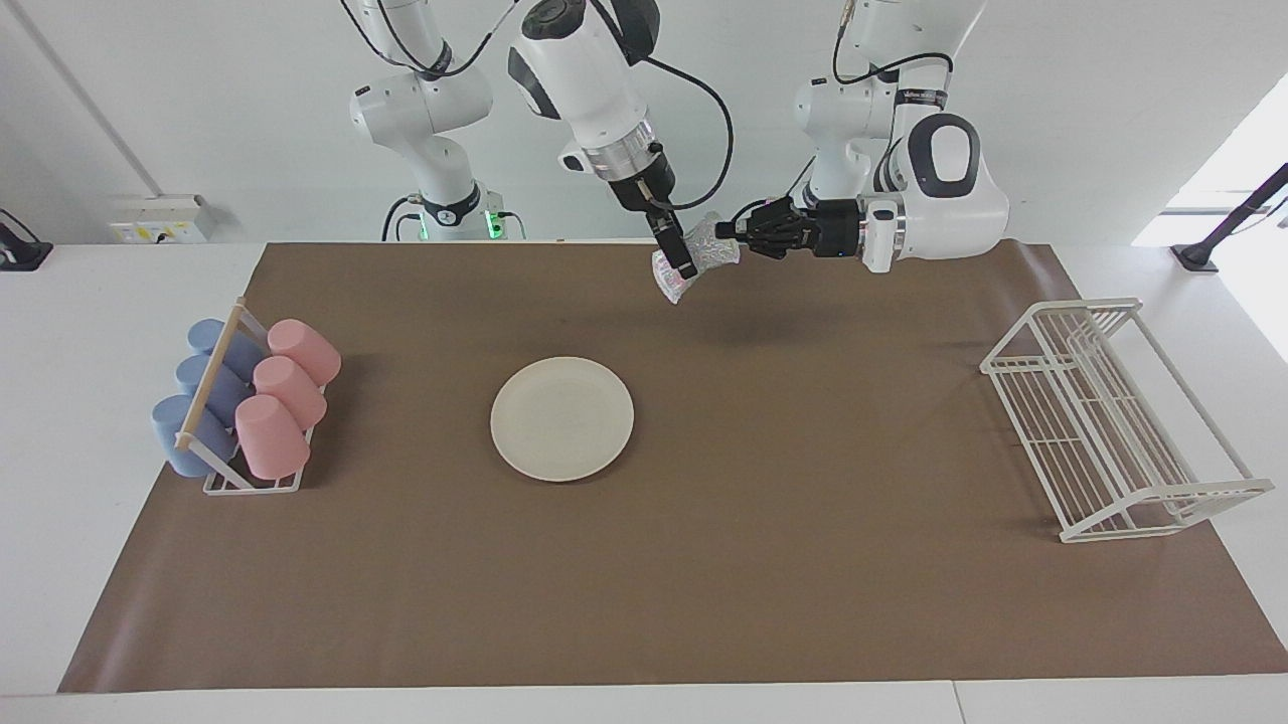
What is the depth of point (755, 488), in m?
0.946
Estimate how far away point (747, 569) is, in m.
0.874
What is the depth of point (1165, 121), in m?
1.798
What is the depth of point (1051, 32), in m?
1.562
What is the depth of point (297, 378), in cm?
87.6
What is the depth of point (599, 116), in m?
0.632
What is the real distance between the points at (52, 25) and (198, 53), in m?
0.300
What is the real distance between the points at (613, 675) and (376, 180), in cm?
160.7
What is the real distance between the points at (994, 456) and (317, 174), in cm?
187.4
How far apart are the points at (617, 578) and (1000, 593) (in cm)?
53.3
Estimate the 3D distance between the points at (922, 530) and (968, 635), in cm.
14.6
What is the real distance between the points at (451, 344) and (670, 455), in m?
0.439
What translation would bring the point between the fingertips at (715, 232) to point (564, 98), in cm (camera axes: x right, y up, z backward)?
-17.6, 9.3, 20.0
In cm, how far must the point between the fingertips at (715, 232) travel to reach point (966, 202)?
30.5
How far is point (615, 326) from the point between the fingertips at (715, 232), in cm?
35.5
